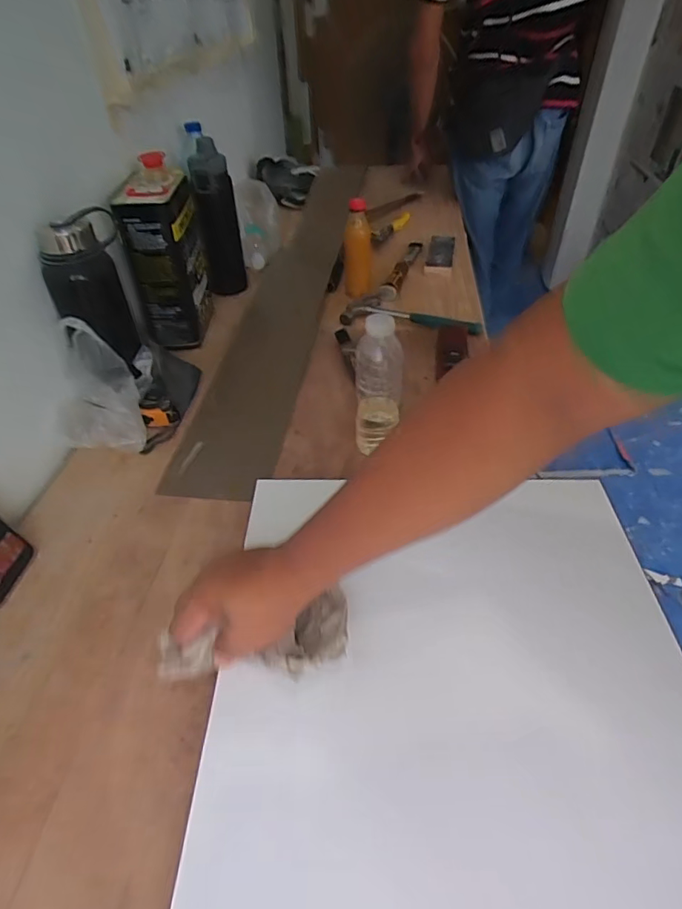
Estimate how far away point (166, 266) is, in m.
0.829
